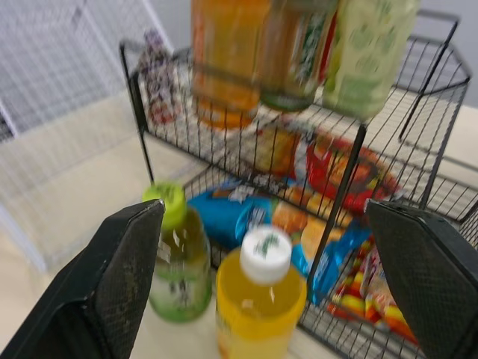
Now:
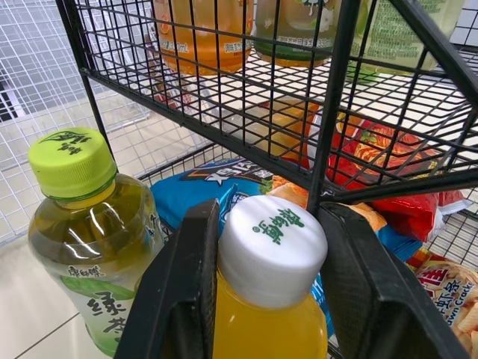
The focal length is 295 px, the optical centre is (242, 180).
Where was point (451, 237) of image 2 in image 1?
hidden
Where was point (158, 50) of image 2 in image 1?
[196, 112]
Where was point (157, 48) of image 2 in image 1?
[195, 111]
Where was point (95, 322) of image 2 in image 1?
[176, 301]
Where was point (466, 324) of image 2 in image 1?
hidden
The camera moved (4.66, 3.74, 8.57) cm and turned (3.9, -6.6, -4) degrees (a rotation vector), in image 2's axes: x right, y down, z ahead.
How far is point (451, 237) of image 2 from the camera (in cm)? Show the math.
Same point in image 1: hidden, so can't triangulate
Estimated depth: about 30.3 cm
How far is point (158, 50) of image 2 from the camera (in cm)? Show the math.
Same point in image 1: (196, 112)
Lens distortion: small
Without the rotation = (196, 112) rotated by (-3.9, 6.6, 4) degrees = (235, 132)
Disparity in y = 132 - 50 = 82 px
Pixels from centre = 132 - 180 = -48 px
Depth = (focal length * move down - pixels from centre * move ahead) / disparity = (295 * 3.74 - (-48) * 8.57) / 82 = (1103.3 - (-411.36)) / 82 = 1514.66 / 82 = 18.5 cm
